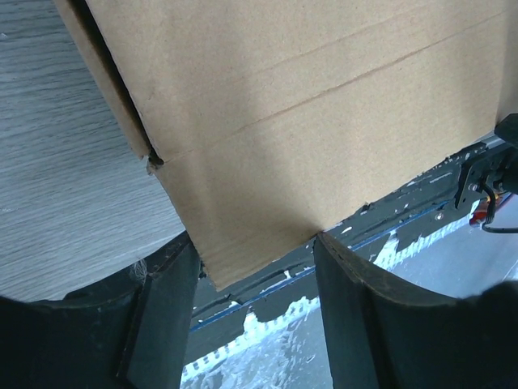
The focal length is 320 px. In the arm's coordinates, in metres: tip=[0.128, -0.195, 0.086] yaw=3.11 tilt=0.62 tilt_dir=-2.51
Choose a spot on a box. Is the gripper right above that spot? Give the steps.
Box: pixel (278, 115)
Going straight down, the gripper lands at: (254, 232)
Gap right in the picture ≈ 0.003 m
Gap up in the picture ≈ 0.056 m
Picture right, in the arm's axes = (cos(yaw), sin(yaw)) = (cos(3.11), sin(3.11)) = (-1.000, 0.032)
Picture up, in the arm's axes = (-sin(yaw), cos(yaw)) = (-0.032, -1.000)
Move = gap right × picture right + gap up × picture up = 0.003 × (-1.000, 0.032) + 0.056 × (-0.032, -1.000) = (-0.005, -0.056) m
Target = tip + move = (0.128, -0.195) + (-0.005, -0.056) = (0.123, -0.251) m
Length of the move = √((-0.005)² + (-0.056)²) = 0.056 m
Lined up (within 0.02 m)? 0.056 ≥ 0.02, so no
